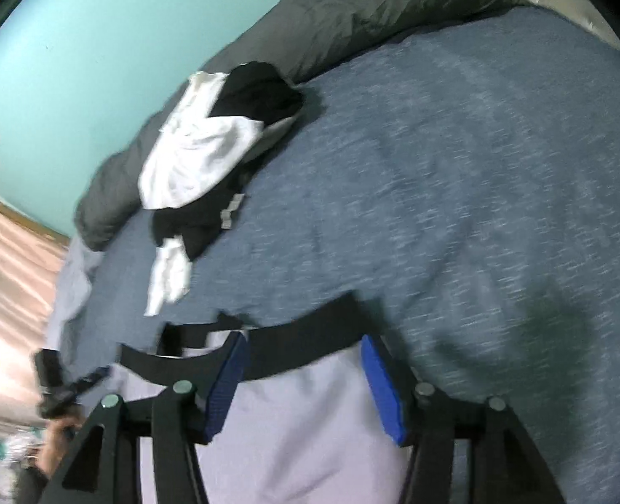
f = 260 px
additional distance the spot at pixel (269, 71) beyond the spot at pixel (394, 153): 8.0 centimeters.
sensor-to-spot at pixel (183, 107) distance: 39.7 centimeters.
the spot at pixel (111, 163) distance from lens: 76.4 centimeters.
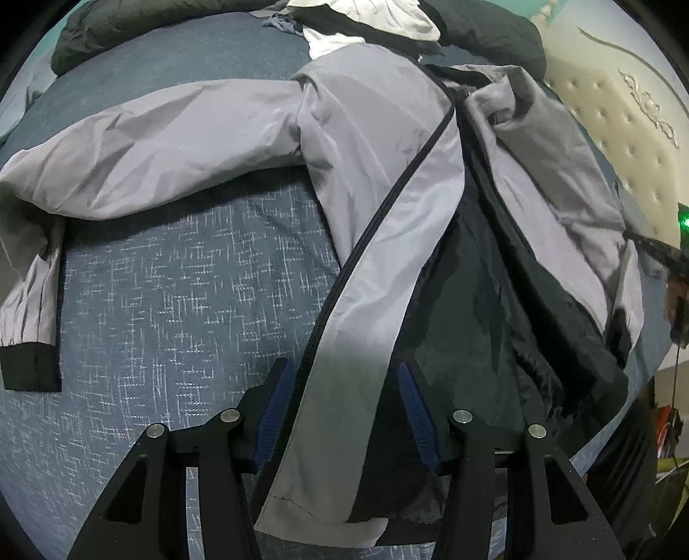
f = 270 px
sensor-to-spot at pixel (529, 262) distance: 21.9 centimeters.
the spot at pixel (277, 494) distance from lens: 12.0 centimeters.
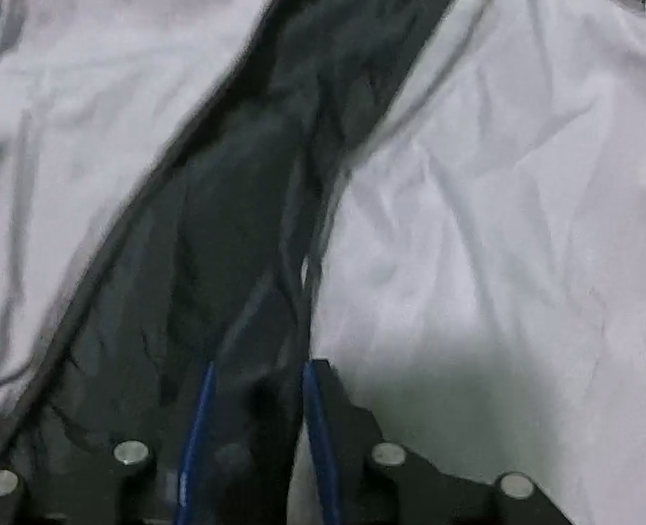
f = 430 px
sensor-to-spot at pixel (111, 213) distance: 15.1 centimeters.
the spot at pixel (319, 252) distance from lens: 17.1 centimeters.
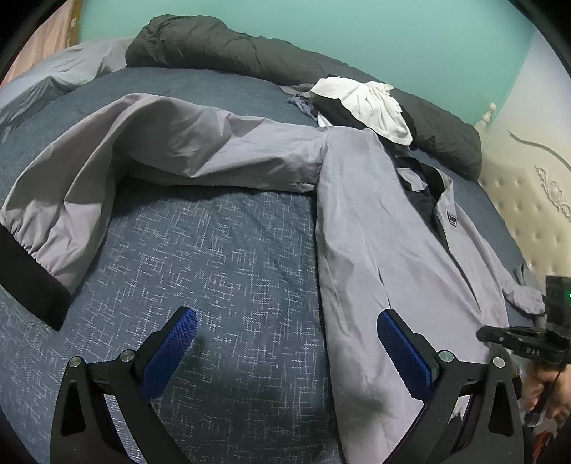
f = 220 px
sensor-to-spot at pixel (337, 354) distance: 16.3 centimeters.
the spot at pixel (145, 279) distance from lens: 15.5 centimeters.
